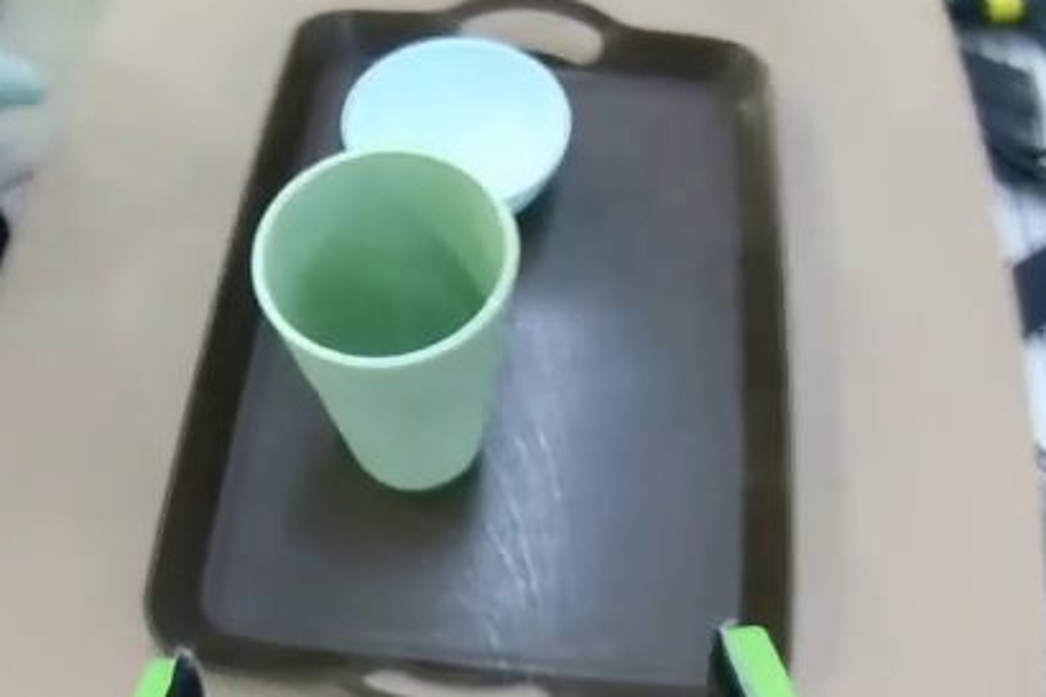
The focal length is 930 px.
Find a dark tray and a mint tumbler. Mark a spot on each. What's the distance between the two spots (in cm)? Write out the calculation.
Dark tray: pixel (631, 506), depth ~ 41.9 cm
Mint tumbler: pixel (383, 312), depth ~ 39.3 cm
Offset in the image plane ~ 14.4 cm
Depth offset = 41.9 - 39.3 = 2.6 cm
Distance = sqrt(offset in the image plane**2 + depth offset**2) = sqrt(14.4**2 + 2.6**2) = 14.6 cm
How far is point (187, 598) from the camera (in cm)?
40.6
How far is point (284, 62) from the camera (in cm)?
52.3
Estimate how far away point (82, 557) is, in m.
0.429
